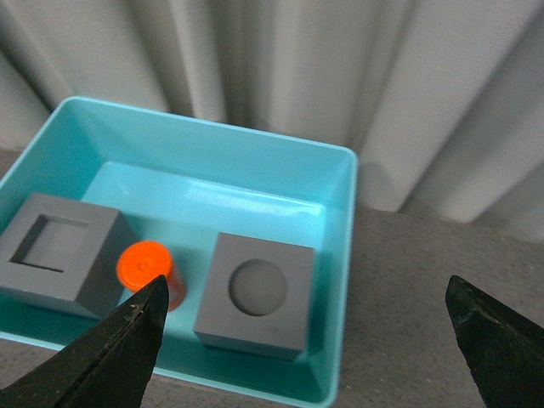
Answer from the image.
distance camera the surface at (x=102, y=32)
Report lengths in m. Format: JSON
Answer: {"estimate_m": 0.288}
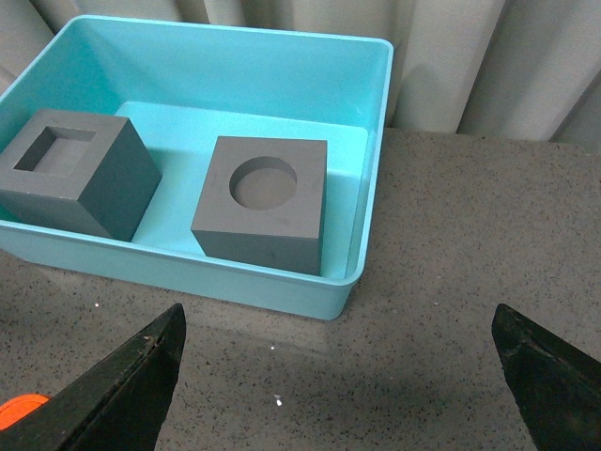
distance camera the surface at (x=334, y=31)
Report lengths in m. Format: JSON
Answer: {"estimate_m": 0.353}
